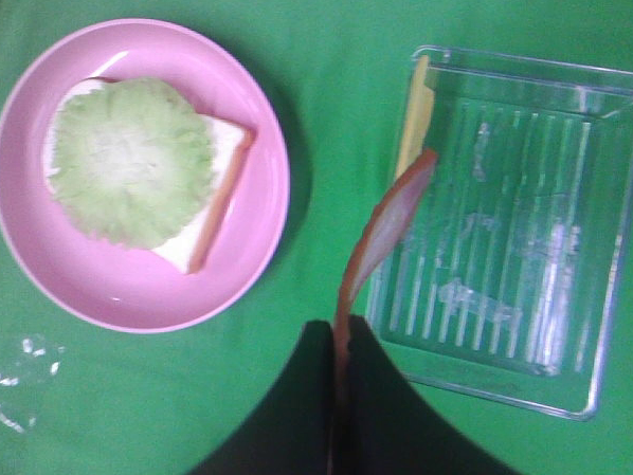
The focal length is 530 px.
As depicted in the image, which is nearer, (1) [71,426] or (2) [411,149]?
(2) [411,149]

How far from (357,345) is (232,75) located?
29.2cm

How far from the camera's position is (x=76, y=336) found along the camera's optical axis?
40.5 cm

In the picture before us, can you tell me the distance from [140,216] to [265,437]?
1.028ft

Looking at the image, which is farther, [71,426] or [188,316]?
[71,426]

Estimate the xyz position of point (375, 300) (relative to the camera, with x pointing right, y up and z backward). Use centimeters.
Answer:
(4.1, -4.4, -36.8)

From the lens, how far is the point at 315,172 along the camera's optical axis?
0.372 m

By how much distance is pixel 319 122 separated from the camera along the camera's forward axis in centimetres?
37.0

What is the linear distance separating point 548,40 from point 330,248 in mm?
200

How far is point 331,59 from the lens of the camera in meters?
0.366

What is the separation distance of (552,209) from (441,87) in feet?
0.359

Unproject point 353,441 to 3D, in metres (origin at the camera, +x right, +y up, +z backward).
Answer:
(0.006, -0.034, -0.091)

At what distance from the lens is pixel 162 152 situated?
1.177ft

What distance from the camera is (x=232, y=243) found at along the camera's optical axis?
0.376m

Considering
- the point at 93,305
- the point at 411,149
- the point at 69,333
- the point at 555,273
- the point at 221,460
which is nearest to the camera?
the point at 221,460

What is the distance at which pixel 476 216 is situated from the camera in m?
0.355

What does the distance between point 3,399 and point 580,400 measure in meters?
0.417

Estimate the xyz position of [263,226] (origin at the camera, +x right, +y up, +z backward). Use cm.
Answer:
(-3.7, 0.7, -36.5)

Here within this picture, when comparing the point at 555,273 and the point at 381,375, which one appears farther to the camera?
the point at 555,273

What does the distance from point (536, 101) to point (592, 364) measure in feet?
0.579

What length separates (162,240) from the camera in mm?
363

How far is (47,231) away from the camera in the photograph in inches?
15.33

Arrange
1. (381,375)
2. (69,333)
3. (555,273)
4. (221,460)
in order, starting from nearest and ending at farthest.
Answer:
(221,460), (381,375), (555,273), (69,333)
